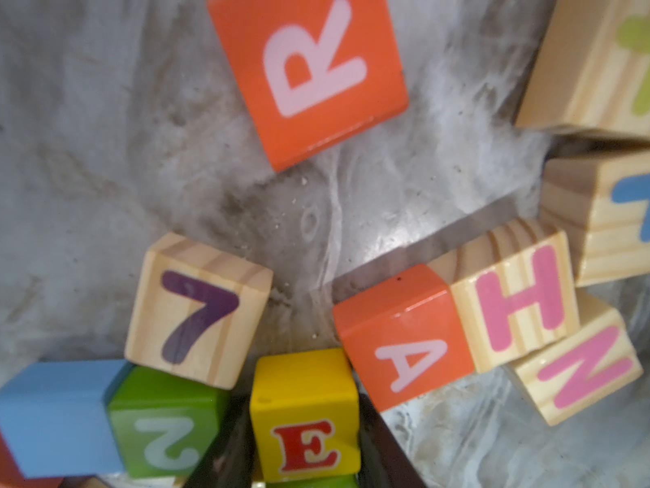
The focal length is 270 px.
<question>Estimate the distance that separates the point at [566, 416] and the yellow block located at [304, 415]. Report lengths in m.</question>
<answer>about 0.084 m</answer>
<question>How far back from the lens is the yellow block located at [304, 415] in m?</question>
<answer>about 0.072 m</answer>
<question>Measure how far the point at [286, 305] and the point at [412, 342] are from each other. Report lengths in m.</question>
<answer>about 0.036 m</answer>
